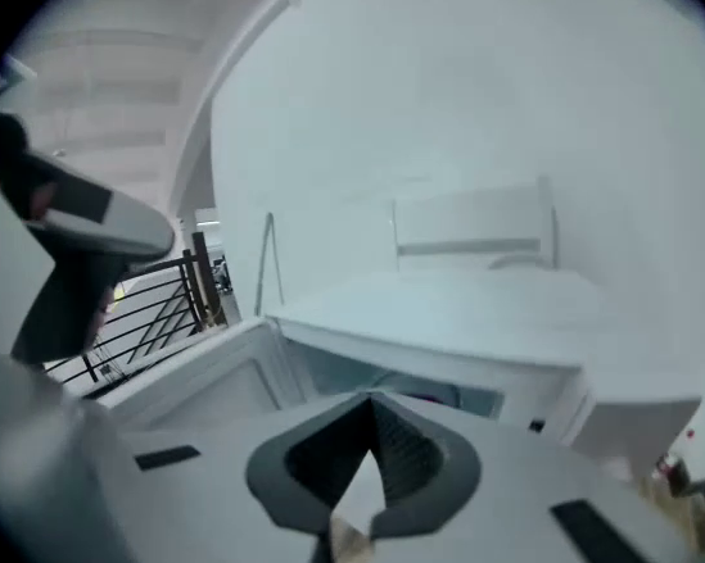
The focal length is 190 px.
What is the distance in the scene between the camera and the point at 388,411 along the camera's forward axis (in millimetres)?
80

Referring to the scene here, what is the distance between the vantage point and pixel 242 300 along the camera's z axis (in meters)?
1.259

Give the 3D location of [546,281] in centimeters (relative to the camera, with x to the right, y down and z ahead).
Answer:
(28.1, -0.4, 20.4)

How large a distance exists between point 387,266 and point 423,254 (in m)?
0.116

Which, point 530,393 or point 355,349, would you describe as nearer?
point 530,393

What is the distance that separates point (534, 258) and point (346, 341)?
15.27 inches

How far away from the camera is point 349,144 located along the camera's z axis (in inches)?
19.93

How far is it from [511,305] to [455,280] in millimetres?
138

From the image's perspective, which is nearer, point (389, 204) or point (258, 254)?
point (389, 204)

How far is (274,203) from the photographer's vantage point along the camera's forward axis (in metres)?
0.779

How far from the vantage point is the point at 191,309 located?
2.182m

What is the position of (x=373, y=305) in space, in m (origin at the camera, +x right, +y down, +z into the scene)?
(0.026, 0.032, 0.248)

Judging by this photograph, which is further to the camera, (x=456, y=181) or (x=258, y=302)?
(x=258, y=302)

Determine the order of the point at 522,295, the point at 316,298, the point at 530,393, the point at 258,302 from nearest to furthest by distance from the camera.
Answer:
the point at 530,393 → the point at 522,295 → the point at 316,298 → the point at 258,302

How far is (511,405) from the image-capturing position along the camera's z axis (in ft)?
0.341

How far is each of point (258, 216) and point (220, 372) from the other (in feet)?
2.770

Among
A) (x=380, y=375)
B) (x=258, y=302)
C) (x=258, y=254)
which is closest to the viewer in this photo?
(x=380, y=375)

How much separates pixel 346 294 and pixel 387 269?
0.234 metres

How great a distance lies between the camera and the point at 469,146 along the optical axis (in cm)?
33.2

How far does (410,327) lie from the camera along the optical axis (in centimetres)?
17.0

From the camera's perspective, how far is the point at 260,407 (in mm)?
243

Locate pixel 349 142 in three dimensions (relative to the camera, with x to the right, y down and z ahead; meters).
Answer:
(-0.015, -0.405, 0.505)

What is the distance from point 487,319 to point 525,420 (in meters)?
0.094
